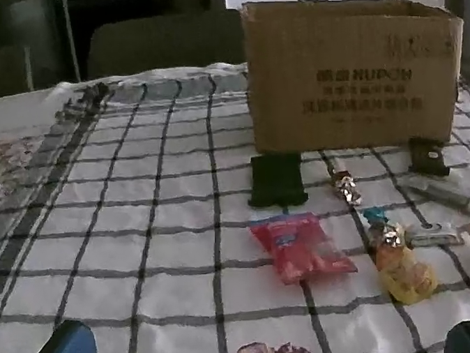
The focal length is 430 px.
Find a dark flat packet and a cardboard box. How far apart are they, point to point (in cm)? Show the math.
Dark flat packet: pixel (275, 180), depth ≈ 40.7 cm
Cardboard box: pixel (350, 75), depth ≈ 42.3 cm
Gap in the image plane ≈ 13.4 cm
Depth gap = 42.3 - 40.7 = 1.6 cm
Straight-line distance = √(gap in the image plane² + depth gap²) = √(13.4² + 1.6²) = 13.5 cm
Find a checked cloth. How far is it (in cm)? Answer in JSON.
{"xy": [164, 287], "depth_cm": 30.2}
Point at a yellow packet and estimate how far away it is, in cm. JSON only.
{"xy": [404, 276], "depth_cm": 27.8}
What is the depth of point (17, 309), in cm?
28.3
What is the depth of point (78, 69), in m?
1.678
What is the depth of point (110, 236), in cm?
35.9
